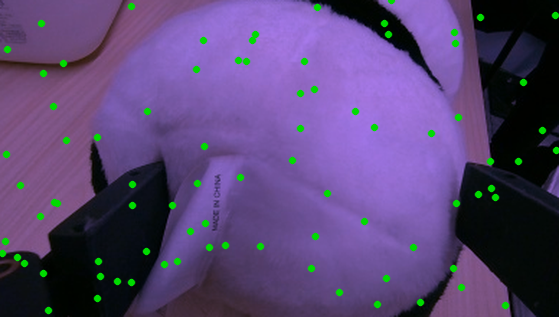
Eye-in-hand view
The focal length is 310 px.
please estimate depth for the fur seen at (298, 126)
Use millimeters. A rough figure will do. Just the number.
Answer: 69
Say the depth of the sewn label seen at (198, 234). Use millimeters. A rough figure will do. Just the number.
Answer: 70
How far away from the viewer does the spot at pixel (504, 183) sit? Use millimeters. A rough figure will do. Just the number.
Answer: 66
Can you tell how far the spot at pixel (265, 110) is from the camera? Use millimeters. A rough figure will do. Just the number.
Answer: 70
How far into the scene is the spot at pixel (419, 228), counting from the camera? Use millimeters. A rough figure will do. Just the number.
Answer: 73
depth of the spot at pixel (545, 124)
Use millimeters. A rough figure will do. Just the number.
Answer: 434
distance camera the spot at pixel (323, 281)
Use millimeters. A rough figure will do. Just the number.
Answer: 70
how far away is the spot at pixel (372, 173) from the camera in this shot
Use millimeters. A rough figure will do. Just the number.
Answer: 70
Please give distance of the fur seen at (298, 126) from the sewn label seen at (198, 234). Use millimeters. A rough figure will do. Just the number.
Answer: 33
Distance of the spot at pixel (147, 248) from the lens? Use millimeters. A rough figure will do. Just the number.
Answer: 71
